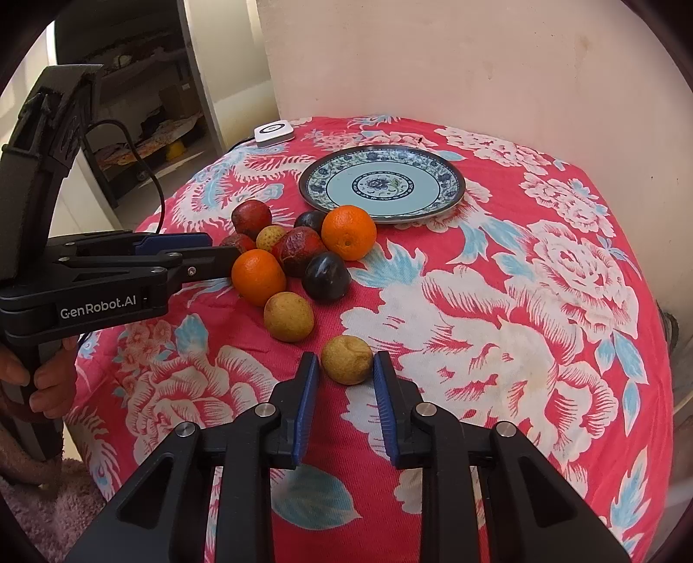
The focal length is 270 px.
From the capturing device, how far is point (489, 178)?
9.33 inches

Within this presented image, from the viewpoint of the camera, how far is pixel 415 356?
130 mm

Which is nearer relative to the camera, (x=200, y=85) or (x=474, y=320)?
(x=474, y=320)

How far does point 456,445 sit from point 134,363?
0.642ft

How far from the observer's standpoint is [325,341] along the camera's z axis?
14.1 centimetres

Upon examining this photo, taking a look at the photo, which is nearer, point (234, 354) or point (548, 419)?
point (548, 419)

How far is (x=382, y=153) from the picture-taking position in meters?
0.265

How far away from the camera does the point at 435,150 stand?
283mm

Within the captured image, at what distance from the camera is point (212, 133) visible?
1.195m

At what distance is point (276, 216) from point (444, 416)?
0.200 meters

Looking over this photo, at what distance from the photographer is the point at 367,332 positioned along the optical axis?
14.1cm

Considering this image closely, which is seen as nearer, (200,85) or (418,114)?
(418,114)

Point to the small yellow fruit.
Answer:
(347, 358)

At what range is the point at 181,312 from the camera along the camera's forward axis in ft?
0.532

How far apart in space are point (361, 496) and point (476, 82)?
0.466 meters

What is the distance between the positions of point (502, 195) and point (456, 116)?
0.205 metres

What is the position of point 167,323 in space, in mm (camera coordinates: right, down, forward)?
(-127, 23, 156)

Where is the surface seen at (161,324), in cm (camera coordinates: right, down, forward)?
(-13.3, 2.3, 15.7)
